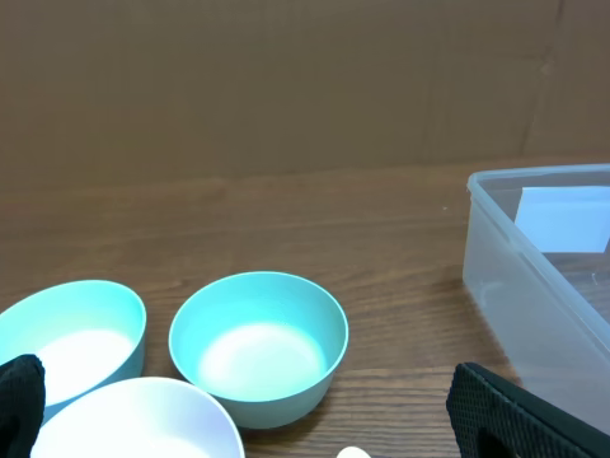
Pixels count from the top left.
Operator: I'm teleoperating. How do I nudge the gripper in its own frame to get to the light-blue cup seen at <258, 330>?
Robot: Right by 0.006 metres, down by 0.146 metres, forward by 0.192 metres.
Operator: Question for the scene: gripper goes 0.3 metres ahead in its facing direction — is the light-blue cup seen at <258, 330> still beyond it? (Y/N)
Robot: N.
